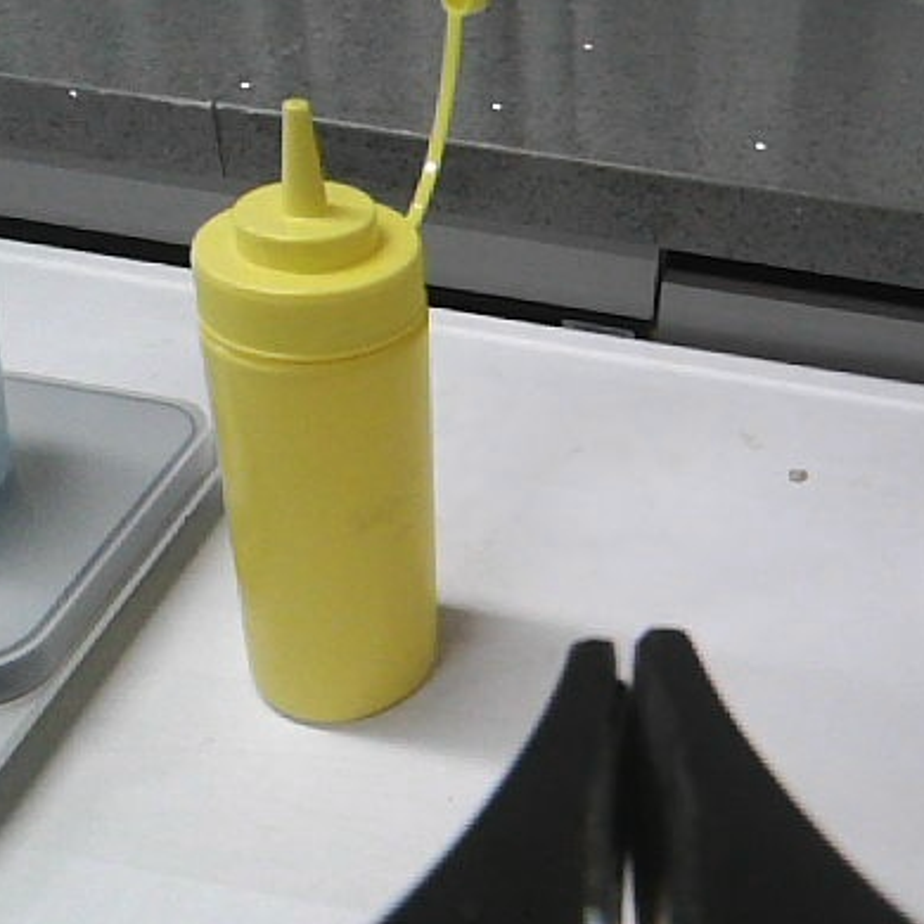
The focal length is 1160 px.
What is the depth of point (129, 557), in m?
0.404
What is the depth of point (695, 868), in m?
0.075
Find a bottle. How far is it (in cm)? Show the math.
Pixel: (306, 268)
Edge pixels: (202, 336), (427, 353)
Size in pixels = √((427 − 202)² + (353 − 336)²) = 226 px
Actual size ≈ 5.9 cm
Depth = focal length × actual size / size in pixels = 1160 × 5.9 / 226 = 30.3 cm
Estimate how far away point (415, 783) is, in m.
0.371
